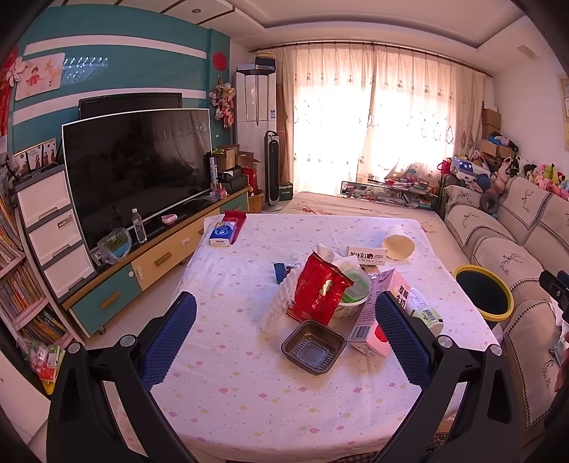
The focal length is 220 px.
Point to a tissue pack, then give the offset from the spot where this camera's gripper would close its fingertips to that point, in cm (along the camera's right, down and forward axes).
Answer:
(222, 233), offset (-14.8, -3.7, 40.0)

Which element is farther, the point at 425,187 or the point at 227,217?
the point at 425,187

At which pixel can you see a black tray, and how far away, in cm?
[313, 346], 28.0 cm

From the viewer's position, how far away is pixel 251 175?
244.7 cm

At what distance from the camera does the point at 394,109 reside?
2220mm

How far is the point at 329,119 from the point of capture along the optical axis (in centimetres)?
259.7

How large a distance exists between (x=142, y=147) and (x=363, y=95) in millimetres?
2602

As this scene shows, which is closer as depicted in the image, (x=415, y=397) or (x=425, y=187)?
(x=415, y=397)

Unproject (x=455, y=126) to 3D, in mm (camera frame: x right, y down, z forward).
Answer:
(2286, -1435, 1949)

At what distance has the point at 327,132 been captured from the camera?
2.683 m

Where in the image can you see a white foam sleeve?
(276, 303)

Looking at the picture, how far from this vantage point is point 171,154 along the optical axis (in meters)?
1.599

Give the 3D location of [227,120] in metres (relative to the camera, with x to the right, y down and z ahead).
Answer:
(-0.640, -1.326, 2.256)

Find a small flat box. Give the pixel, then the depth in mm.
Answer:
(366, 255), 360 mm

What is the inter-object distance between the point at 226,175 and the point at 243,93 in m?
1.122

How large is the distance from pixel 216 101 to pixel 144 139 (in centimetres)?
115.9

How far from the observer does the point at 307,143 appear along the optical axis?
9.278 ft

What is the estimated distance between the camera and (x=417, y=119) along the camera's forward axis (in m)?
2.149

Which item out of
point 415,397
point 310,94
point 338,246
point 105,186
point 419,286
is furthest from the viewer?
point 310,94

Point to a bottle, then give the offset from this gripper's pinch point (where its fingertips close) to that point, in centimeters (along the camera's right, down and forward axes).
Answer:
(425, 312), offset (20.8, 7.8, 12.3)

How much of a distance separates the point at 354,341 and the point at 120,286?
1343mm

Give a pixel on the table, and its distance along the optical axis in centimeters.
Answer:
(228,392), 21.5 centimeters

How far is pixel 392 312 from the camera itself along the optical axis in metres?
0.087
